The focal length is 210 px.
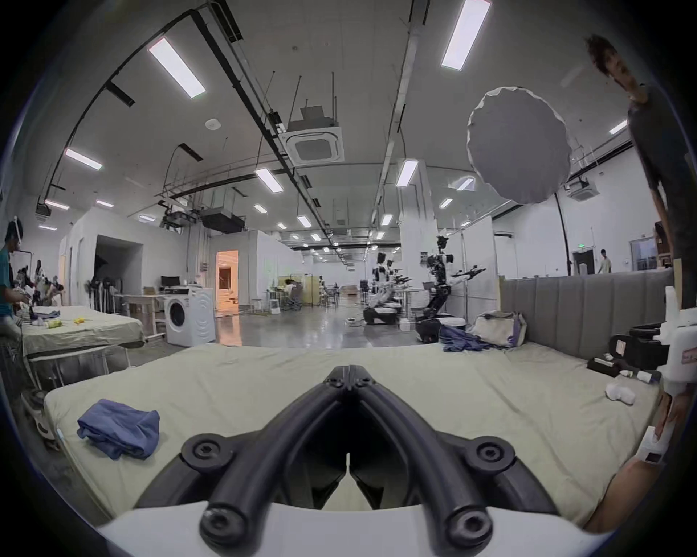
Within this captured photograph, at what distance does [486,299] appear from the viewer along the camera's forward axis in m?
2.705

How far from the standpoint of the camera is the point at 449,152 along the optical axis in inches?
213.17

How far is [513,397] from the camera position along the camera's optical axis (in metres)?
0.408

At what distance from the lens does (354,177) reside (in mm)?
6987

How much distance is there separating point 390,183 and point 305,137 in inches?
183.22

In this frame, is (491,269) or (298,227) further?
(298,227)

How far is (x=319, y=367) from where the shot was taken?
847 mm

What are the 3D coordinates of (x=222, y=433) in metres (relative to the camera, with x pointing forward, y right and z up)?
(0.337, -0.300, -0.367)

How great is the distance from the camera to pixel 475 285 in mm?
3029

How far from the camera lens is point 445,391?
1.817ft

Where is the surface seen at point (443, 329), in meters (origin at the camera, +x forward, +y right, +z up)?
(1.114, 0.560, -0.295)

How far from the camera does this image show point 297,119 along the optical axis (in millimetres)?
4377

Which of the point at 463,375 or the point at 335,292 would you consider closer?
the point at 463,375

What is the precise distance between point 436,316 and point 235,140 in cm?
678.4

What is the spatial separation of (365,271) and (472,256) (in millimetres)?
4776

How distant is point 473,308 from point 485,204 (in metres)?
6.724

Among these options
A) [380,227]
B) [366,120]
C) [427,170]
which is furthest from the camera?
[380,227]

